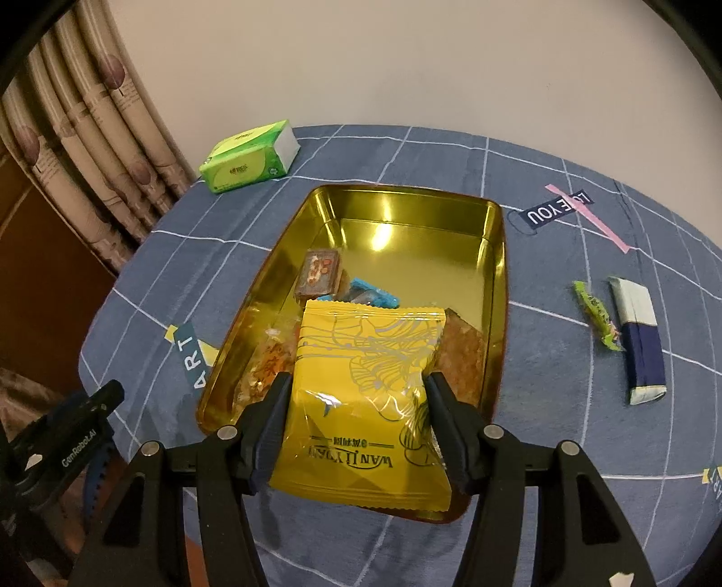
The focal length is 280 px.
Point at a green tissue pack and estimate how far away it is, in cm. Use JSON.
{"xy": [248, 156], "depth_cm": 32.3}
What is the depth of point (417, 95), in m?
0.334
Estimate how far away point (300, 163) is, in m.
0.369
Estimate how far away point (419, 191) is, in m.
0.226
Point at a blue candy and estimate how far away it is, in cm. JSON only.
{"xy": [375, 296], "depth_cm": 21.0}
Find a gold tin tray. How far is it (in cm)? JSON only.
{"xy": [406, 217], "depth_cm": 25.6}
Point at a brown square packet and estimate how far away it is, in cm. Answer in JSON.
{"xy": [318, 271], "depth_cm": 22.7}
